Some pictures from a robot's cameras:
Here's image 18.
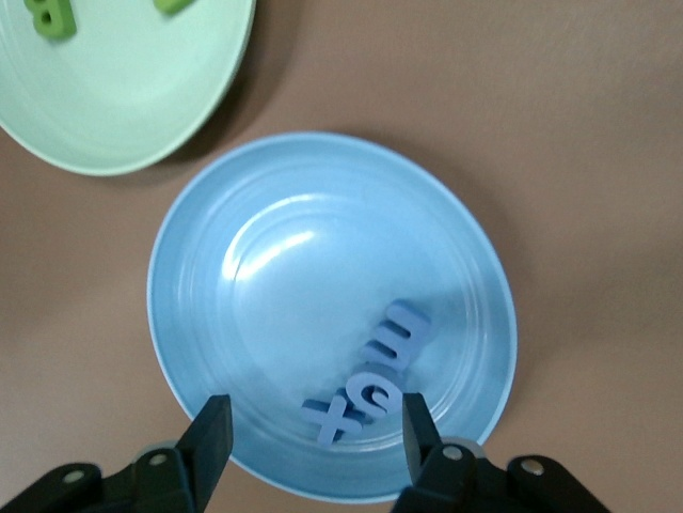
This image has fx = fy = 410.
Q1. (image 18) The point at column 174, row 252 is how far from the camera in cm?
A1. 23

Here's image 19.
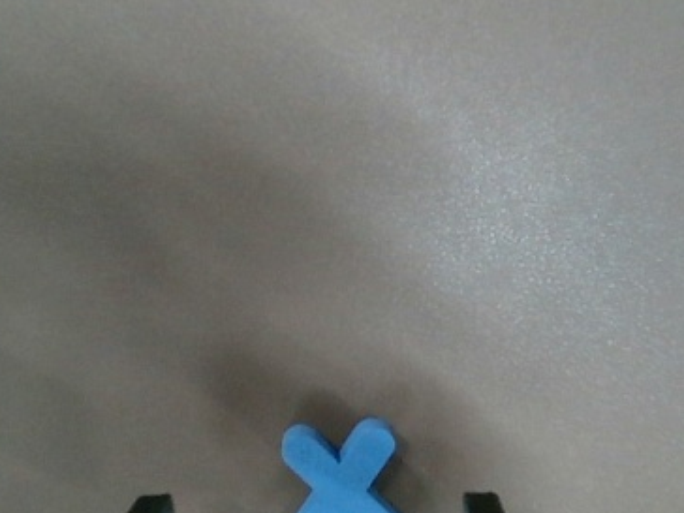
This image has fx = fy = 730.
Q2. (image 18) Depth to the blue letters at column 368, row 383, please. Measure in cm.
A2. 22

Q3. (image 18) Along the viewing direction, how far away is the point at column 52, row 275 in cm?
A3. 29

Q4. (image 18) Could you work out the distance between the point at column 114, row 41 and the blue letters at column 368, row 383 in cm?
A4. 24

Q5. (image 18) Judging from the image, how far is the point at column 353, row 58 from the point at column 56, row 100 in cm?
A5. 18

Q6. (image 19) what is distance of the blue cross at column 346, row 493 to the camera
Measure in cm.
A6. 16

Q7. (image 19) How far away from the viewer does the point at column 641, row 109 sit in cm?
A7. 16

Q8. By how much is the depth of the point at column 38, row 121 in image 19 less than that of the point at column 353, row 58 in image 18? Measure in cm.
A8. 5

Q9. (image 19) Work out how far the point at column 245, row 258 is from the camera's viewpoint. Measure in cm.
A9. 16

